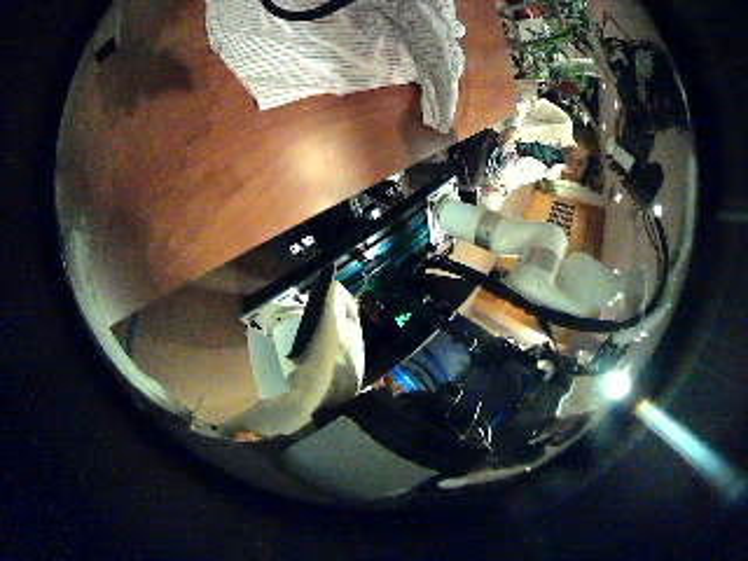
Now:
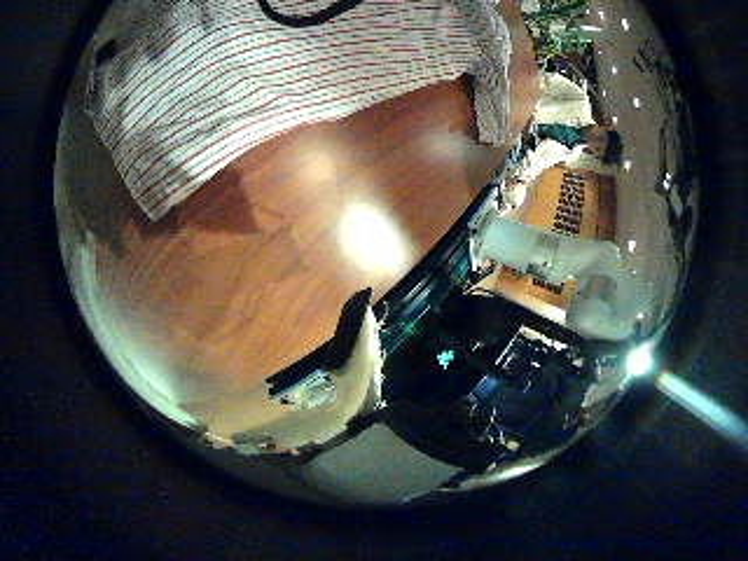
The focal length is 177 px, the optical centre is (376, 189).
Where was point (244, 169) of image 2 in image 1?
[297, 104]
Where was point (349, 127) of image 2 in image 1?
[342, 99]
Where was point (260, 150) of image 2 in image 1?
[305, 99]
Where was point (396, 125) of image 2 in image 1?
[364, 102]
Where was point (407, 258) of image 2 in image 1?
[364, 177]
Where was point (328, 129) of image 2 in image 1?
[333, 98]
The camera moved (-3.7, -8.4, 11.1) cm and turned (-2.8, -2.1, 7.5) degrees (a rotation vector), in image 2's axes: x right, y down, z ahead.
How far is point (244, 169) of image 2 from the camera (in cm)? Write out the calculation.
Match in image 1: (297, 104)
Lens distortion: too large to triangulate
Depth ≈ 6.6 cm
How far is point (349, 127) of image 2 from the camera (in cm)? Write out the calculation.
Match in image 1: (342, 99)
Lens distortion: too large to triangulate
Depth ≈ 9.1 cm
